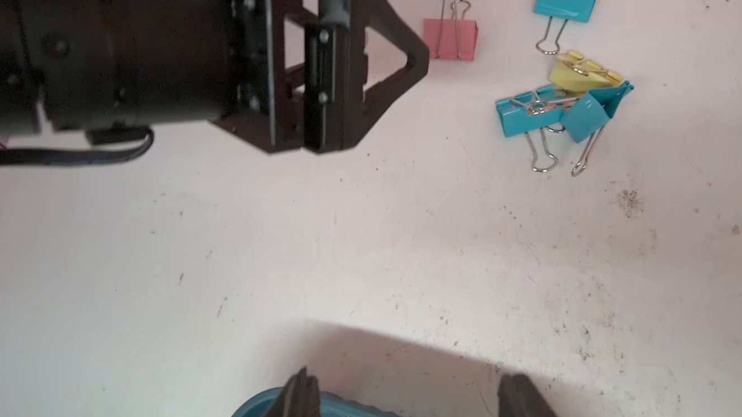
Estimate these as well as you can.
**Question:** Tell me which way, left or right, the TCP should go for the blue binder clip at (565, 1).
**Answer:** right

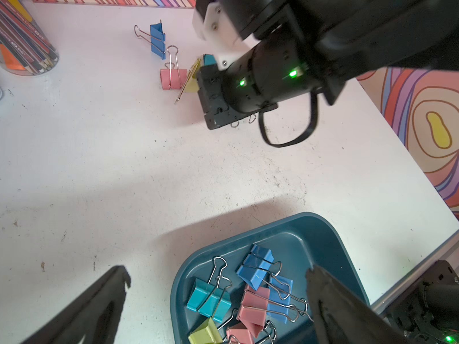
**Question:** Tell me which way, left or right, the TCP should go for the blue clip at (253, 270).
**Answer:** right

